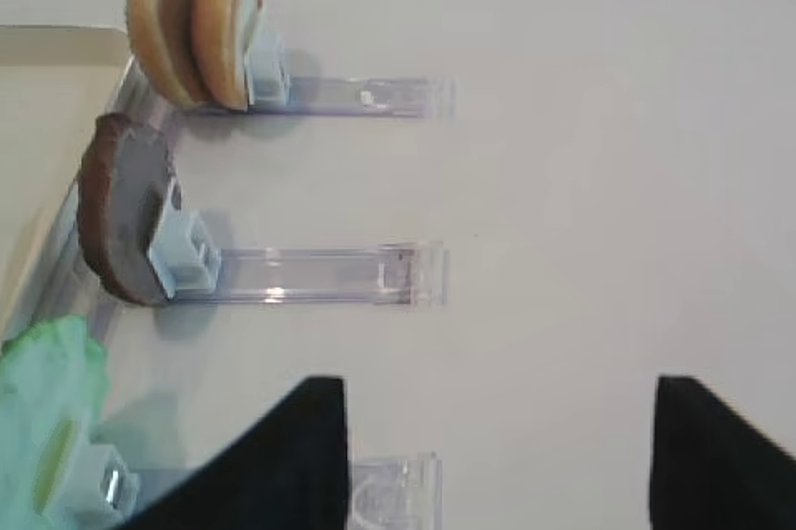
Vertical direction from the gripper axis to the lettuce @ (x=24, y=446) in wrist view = down
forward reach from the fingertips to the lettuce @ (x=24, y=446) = 13.7 cm
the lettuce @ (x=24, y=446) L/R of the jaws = left
